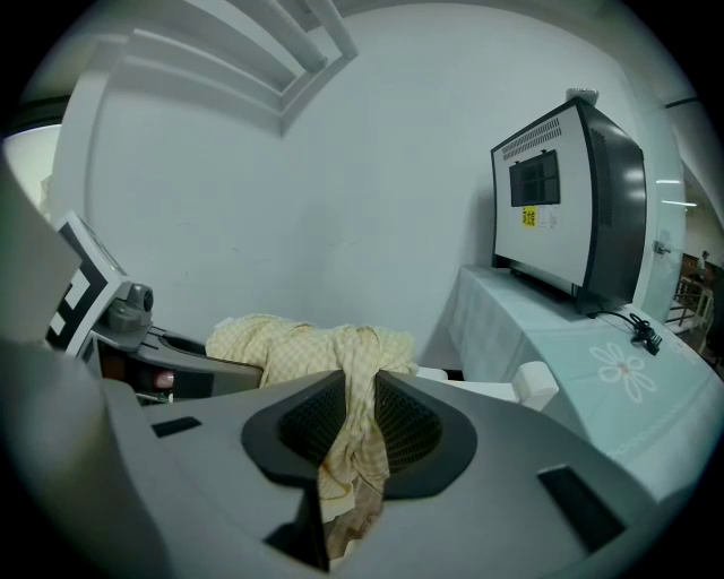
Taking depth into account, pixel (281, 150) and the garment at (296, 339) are one hundred twenty centimetres apart.
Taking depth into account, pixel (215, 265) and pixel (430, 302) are one hundred one centimetres apart.
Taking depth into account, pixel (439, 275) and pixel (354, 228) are forty-nine centimetres apart.
